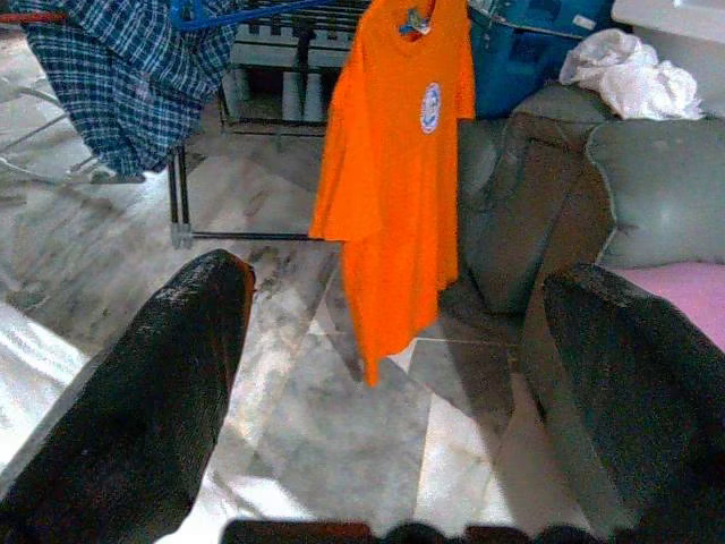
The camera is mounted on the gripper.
Roughly how long would you say the white cloth at (642, 87) is (centimetres)? Use a full sentence. Measured end to end, the white cloth at (642, 87) is approximately 21.8 centimeters.
In three-dimensional space, how far apart are the blue checked garment at (134, 79) and the white cloth at (642, 87) (centimetres)? Use a full sentence. The estimated distance from the white cloth at (642, 87) to the blue checked garment at (134, 79) is 69.9 centimeters.
Compute the depth of the white cloth at (642, 87) in camera coordinates. [centimetres] Use a full sentence. From the viewpoint of this photo, the white cloth at (642, 87) is 65.2 centimeters away.
distance camera the blue checked garment
[centimetres] Use a full sentence. The distance between the lens and the blue checked garment is 58.8 centimeters.
